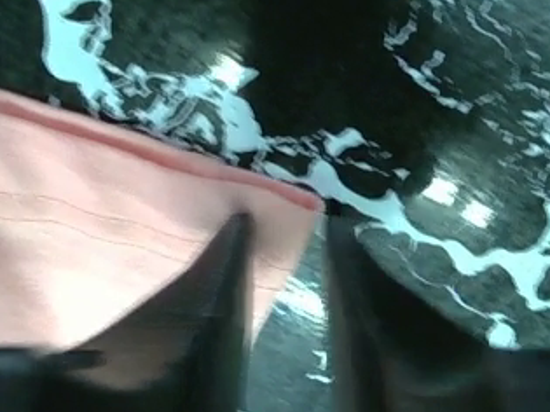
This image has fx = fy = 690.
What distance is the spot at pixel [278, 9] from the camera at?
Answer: About 4.9 in.
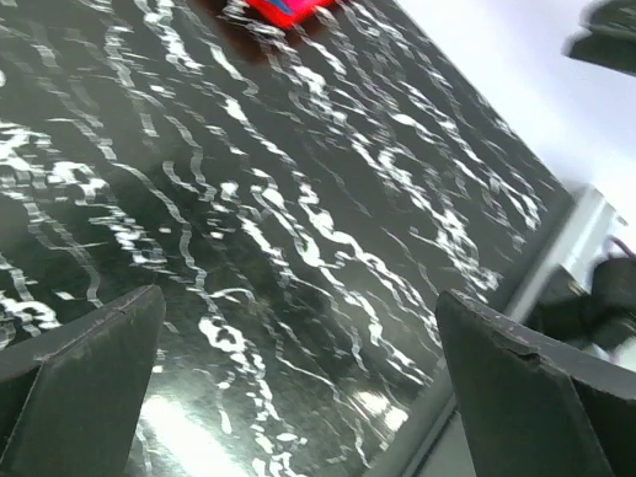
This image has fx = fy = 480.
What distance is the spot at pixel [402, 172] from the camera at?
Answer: About 23.9 in.
